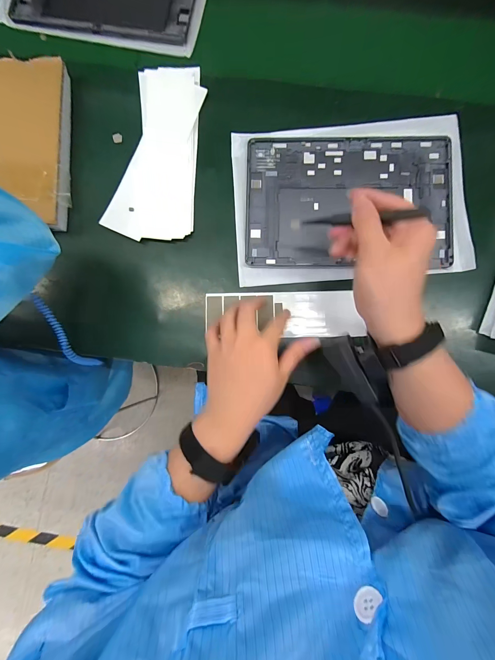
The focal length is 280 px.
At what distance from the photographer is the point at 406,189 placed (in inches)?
14.14

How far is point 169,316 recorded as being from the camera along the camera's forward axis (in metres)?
0.36

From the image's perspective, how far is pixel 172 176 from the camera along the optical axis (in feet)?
1.21

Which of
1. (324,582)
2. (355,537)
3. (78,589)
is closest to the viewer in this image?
(324,582)

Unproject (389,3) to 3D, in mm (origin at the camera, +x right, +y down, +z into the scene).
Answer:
(586, -1352, 1160)

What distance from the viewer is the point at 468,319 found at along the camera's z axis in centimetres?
35.0

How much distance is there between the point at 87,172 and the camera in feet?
1.24

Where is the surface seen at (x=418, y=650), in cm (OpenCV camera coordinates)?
(9.5, 17.8, 15.5)

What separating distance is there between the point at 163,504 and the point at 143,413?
2.883 ft

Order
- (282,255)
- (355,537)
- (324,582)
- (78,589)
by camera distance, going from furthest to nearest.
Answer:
(282,255)
(78,589)
(355,537)
(324,582)

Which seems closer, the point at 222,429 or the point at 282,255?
the point at 222,429

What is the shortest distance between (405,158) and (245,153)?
0.673ft

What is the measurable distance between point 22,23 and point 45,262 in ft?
1.42

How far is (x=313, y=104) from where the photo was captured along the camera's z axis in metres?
0.37

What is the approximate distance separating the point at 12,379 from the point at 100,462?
846mm

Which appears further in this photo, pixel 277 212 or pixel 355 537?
pixel 277 212

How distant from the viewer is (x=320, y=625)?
173mm

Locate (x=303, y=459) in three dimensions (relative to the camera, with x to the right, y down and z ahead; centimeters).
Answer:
(5.7, 13.3, 28.8)

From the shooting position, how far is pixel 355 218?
0.847 feet

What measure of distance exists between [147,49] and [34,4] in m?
0.19

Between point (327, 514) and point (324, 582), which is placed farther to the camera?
point (327, 514)

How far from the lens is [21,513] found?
1078mm

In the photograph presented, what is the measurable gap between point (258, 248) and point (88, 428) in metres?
0.58
